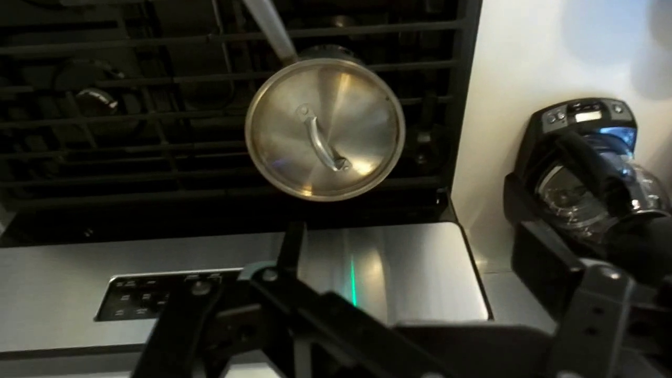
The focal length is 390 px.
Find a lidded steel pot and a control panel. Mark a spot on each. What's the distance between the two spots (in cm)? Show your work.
Lidded steel pot: at (357, 121), depth ≈ 46.1 cm
Control panel: at (139, 296), depth ≈ 51.7 cm
Difference in the image plane ≈ 36.7 cm
Depth difference = 51.7 - 46.1 = 5.6 cm
Straight-line distance = √(difference in the image plane² + depth difference²) = √(36.7² + 5.6²) = 37.1 cm
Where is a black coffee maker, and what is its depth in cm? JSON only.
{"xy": [583, 179], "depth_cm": 52.3}
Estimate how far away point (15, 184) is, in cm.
60.0
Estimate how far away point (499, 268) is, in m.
0.784
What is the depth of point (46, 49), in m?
0.504
